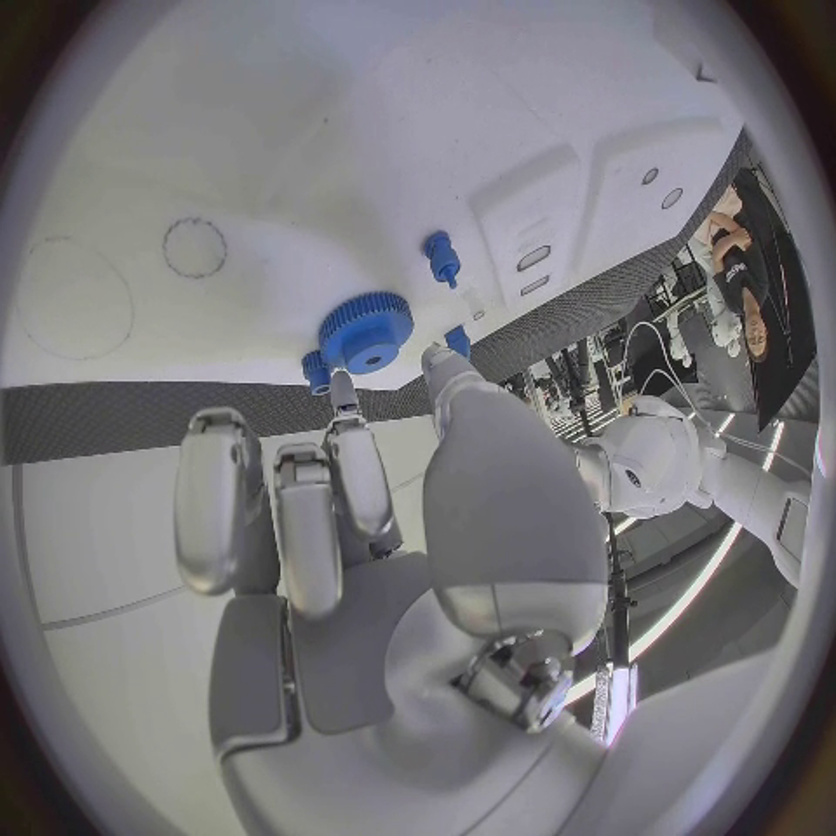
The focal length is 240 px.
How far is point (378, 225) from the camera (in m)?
0.082
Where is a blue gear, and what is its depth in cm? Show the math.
Pixel: (366, 331)
Opposite edges: (320, 349), (411, 318)
Apparent size = √((411 - 320)² + (349 - 318)²) = 96 px
Actual size ≈ 5.6 cm
Depth = focal length · actual size / apparent size = 240 · 5.6 / 96 = 14.0 cm
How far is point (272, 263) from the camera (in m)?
0.076
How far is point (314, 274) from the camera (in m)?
0.092
